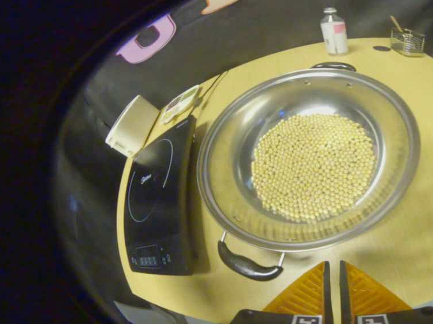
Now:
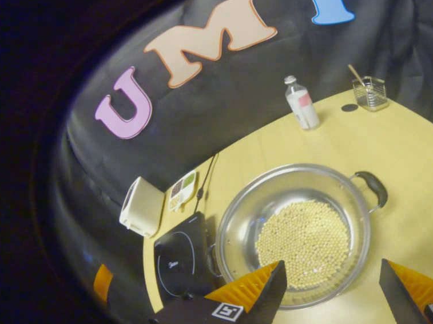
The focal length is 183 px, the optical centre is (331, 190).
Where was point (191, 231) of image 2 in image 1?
[176, 138]
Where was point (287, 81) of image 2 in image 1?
[326, 10]
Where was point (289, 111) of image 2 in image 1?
[319, 38]
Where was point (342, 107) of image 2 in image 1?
[374, 47]
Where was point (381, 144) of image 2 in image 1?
[412, 82]
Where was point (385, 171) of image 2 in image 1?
[414, 103]
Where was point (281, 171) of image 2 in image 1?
[303, 73]
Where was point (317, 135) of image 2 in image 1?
[344, 62]
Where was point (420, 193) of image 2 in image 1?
out of view
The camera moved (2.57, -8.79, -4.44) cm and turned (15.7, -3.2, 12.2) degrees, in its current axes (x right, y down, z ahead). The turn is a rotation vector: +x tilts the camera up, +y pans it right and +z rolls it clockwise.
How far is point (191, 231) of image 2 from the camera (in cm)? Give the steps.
In image 1: (176, 138)
Lens distortion: too large to triangulate
Estimated depth: about 33.9 cm
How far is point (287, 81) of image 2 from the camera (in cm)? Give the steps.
In image 1: (326, 10)
Lens distortion: too large to triangulate
Estimated depth: about 37.8 cm
